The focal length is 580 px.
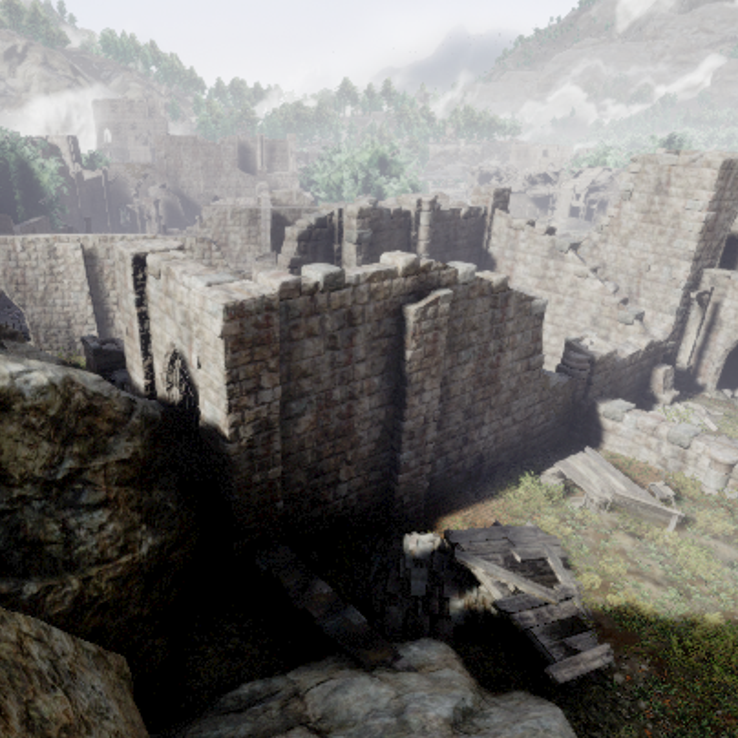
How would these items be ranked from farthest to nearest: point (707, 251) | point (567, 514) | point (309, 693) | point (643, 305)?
1. point (643, 305)
2. point (707, 251)
3. point (567, 514)
4. point (309, 693)

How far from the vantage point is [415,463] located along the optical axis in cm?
1631

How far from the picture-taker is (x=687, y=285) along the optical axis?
28311 millimetres

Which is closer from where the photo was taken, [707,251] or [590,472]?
[590,472]

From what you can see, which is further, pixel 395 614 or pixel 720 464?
pixel 720 464

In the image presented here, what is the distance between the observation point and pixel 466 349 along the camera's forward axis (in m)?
16.8

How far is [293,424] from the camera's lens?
13.5m

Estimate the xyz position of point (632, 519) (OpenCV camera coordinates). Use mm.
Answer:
(7608, 4462, 17330)

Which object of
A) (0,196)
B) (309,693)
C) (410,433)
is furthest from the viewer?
(0,196)

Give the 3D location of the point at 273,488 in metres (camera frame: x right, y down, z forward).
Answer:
(-2.25, 2.82, 13.25)

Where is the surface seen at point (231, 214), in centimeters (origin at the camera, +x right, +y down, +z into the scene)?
(-944, -1024, 4001)

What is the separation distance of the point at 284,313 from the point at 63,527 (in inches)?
235

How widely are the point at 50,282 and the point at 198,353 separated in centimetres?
2320

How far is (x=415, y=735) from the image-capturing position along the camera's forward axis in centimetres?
853

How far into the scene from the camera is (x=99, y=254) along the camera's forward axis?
100.0ft

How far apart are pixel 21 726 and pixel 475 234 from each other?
2794 cm

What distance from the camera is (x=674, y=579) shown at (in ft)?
48.7

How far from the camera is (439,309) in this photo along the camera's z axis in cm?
1489

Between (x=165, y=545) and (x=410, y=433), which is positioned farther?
(x=410, y=433)

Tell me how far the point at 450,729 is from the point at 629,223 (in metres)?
27.2

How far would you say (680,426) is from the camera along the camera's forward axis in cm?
2017

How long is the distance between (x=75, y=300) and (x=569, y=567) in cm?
2758

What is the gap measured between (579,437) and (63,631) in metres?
19.5
